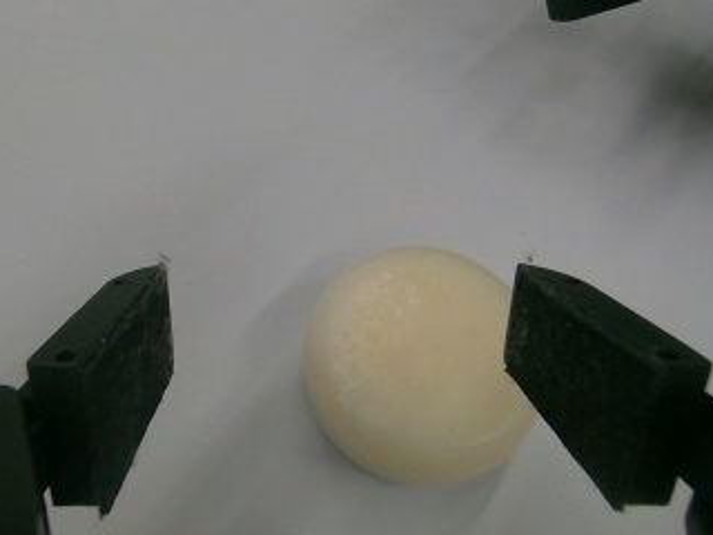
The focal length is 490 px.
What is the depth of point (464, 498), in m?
0.141
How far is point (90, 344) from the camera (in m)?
0.070
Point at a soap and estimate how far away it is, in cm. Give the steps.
Pixel: (426, 413)
Edges: (390, 250), (436, 479)
Span in pixels = sqrt((436 - 390)^2 + (479 - 250)^2) = 234 px
Real span ≈ 6.4 cm
Depth = focal length * real span / span in pixels = 490 * 6.4 / 234 = 13.4 cm
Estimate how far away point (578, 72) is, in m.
0.249
